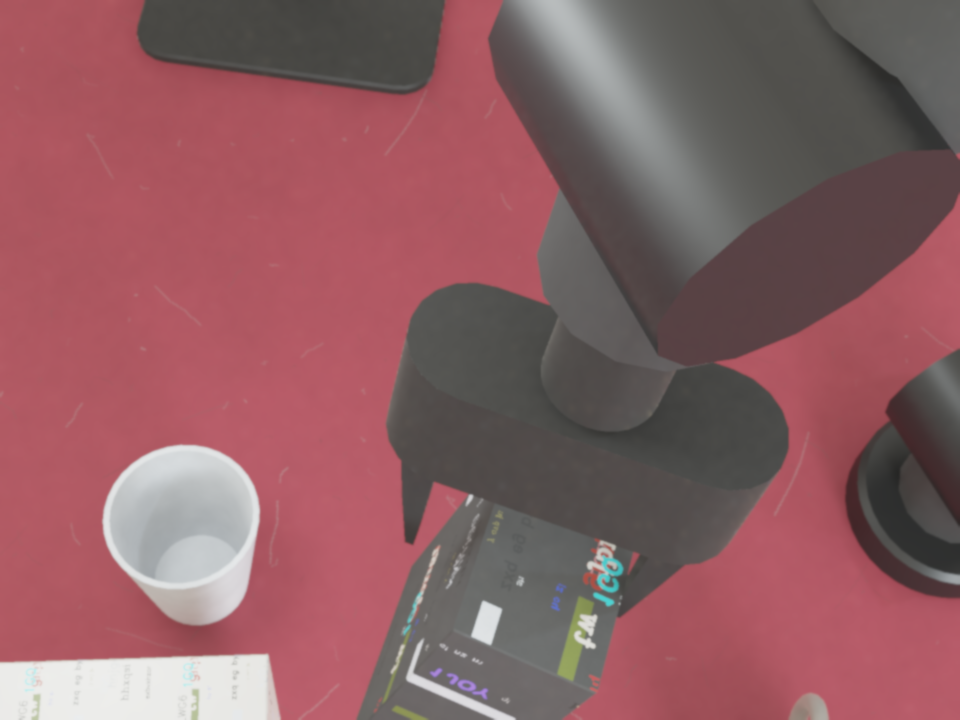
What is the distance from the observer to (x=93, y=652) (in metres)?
0.869

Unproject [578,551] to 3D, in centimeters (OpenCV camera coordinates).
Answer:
(4.1, 7.9, 60.9)

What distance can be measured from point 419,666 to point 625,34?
1.063 feet

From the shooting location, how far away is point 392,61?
107.6cm

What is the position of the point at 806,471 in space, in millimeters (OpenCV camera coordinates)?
(213, 73, 958)

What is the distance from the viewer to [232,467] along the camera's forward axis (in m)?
0.817

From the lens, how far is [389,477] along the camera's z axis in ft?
3.066

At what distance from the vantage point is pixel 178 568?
2.927 ft

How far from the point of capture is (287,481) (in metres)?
0.928

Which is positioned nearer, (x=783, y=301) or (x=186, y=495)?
(x=783, y=301)

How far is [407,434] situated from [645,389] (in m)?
0.096

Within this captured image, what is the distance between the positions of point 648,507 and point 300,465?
0.459 meters

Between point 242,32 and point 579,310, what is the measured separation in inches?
28.20

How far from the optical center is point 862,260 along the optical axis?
39.5 cm

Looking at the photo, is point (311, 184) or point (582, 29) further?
point (311, 184)

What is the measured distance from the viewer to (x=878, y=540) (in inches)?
35.75

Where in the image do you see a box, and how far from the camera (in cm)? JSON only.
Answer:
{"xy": [499, 621], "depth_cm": 58.0}
